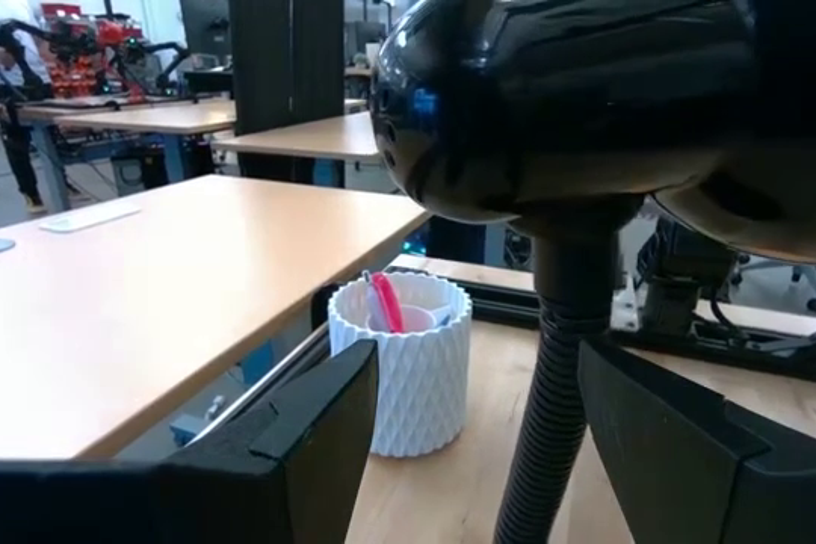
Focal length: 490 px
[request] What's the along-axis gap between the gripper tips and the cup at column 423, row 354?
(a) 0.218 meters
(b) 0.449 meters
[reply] a
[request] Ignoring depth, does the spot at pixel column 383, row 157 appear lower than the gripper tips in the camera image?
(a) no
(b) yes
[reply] a
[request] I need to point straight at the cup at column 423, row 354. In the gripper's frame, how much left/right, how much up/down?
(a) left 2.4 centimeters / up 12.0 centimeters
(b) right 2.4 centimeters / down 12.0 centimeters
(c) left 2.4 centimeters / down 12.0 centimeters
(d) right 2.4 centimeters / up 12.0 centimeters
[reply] c
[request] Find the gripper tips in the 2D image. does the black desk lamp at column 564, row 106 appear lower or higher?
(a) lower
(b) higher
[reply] b
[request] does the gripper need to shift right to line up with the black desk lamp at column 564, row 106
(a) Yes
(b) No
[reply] a
